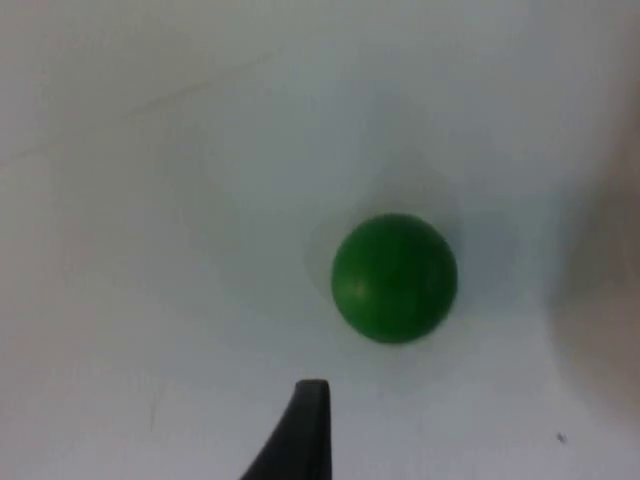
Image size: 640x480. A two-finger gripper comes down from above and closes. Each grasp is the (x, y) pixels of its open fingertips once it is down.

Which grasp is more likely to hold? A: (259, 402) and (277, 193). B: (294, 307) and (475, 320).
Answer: B

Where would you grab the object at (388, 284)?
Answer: [[364, 193], [411, 369]]

